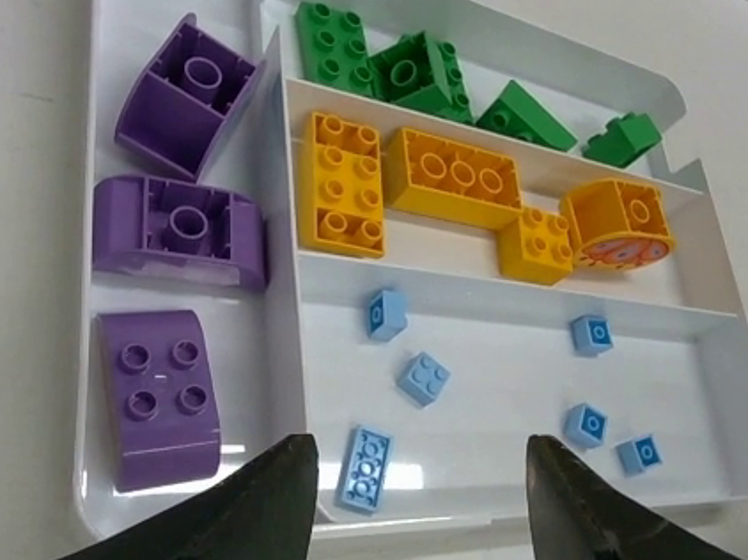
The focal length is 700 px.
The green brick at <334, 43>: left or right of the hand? left
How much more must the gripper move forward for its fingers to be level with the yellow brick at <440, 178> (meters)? 0.184 meters
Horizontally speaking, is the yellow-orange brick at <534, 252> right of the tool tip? yes
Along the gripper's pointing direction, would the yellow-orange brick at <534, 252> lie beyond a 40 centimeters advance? no
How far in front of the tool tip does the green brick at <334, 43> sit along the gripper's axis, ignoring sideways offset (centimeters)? 23.8 centimeters
